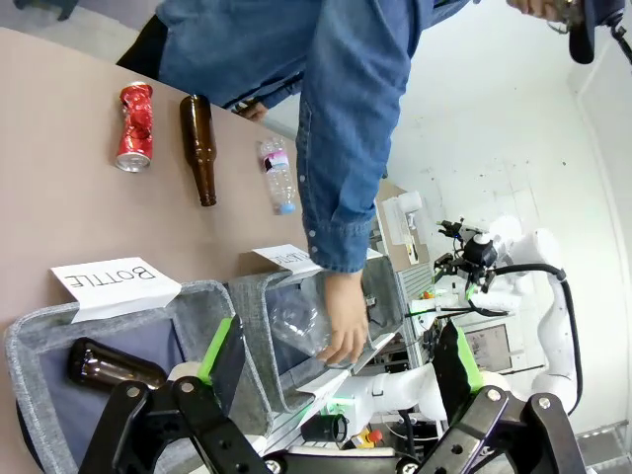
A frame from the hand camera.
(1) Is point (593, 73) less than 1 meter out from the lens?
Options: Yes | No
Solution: No
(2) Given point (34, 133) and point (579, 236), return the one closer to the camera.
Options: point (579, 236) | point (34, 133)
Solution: point (34, 133)
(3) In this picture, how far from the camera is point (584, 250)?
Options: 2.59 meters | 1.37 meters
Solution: 2.59 meters
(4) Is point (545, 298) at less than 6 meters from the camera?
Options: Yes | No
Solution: Yes
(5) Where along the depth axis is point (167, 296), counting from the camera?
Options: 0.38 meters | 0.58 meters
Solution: 0.38 meters
